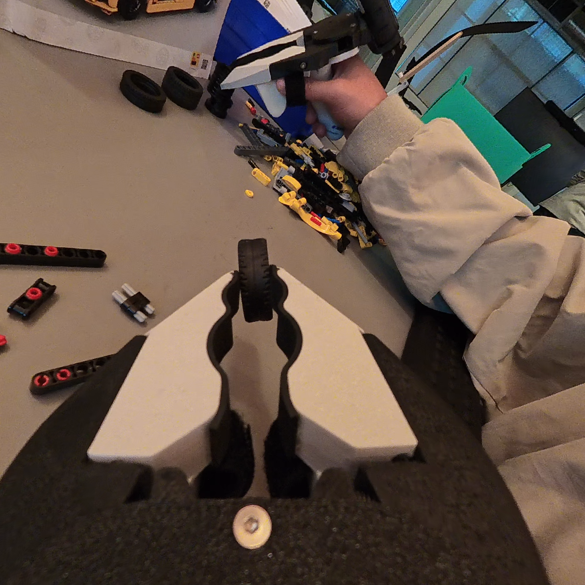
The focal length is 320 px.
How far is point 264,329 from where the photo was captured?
24.1cm

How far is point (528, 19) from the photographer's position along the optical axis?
5.301 m

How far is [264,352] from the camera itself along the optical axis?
0.745 ft

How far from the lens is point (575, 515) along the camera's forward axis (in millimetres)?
245

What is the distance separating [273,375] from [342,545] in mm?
175

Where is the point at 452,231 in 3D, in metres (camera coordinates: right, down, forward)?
(0.177, -0.068, 0.389)

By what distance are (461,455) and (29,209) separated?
22.8 centimetres

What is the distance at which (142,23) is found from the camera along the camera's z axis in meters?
0.331

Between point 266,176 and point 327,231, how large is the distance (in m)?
0.103

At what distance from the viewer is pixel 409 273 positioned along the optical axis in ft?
1.410

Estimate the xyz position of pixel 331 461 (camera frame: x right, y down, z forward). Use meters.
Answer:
(0.008, 0.035, 0.068)

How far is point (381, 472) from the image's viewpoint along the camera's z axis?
62 mm

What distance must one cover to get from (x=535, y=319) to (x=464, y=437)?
1.314 ft

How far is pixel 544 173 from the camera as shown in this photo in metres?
4.745

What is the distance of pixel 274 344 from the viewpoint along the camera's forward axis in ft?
0.782

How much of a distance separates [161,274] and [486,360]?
36.9 cm

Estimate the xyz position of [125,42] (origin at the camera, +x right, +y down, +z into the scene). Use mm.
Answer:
(-177, -262, 329)
